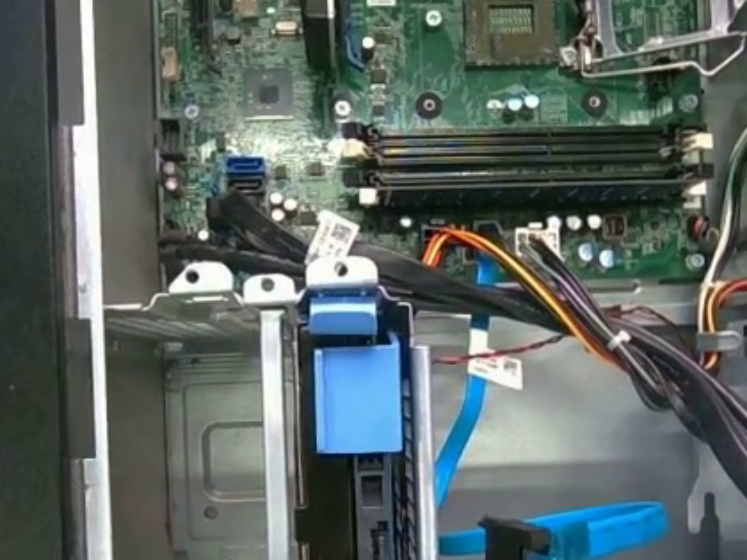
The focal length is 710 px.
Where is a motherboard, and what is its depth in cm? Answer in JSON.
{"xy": [401, 84], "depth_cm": 31.4}
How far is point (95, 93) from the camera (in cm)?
16.2
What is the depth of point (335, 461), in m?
0.177
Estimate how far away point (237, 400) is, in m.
0.322
